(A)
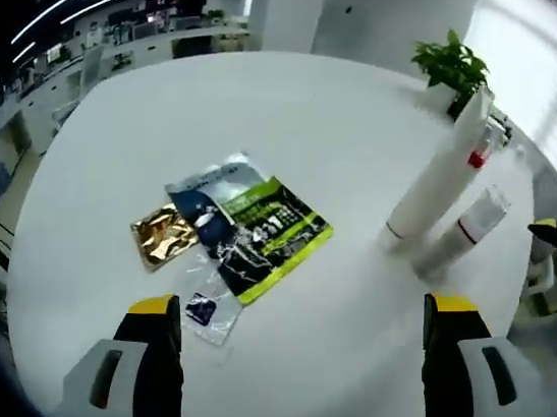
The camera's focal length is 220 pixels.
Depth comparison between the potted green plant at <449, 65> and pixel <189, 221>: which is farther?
The potted green plant at <449, 65>.
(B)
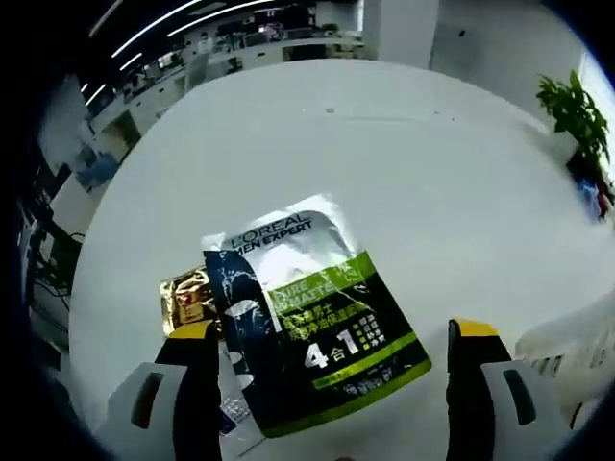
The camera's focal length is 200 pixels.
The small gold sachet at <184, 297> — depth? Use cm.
Approximately 12.7 cm.
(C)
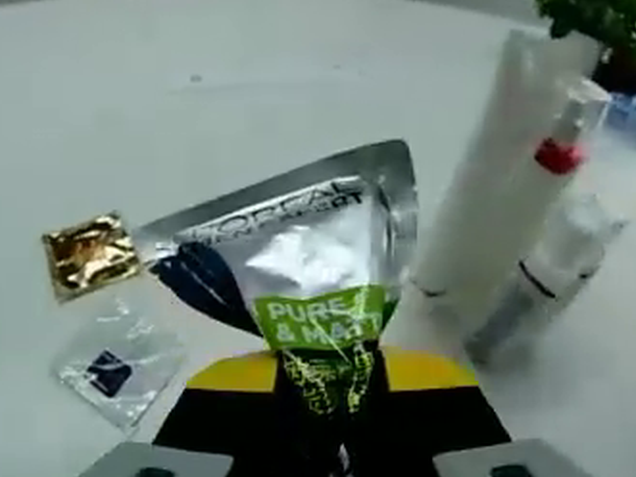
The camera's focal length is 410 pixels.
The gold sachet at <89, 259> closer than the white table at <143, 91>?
Yes.
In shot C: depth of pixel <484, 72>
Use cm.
Approximately 67.8 cm.
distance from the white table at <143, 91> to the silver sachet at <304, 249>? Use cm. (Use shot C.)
Approximately 39.9 cm.
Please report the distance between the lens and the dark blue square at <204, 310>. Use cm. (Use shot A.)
Approximately 15.5 cm.
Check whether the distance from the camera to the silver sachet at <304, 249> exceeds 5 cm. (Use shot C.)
Yes.
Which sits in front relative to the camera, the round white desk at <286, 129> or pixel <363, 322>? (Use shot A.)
Pixel <363, 322>.
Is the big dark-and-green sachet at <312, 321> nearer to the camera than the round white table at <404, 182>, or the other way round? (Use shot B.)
The big dark-and-green sachet.
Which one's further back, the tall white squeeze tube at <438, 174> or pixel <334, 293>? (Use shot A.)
Pixel <334, 293>.
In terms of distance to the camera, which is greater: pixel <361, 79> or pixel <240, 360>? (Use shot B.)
Pixel <361, 79>.
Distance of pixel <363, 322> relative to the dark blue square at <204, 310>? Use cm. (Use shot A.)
Approximately 13.5 cm.
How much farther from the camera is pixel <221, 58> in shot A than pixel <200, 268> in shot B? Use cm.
51.1 cm.
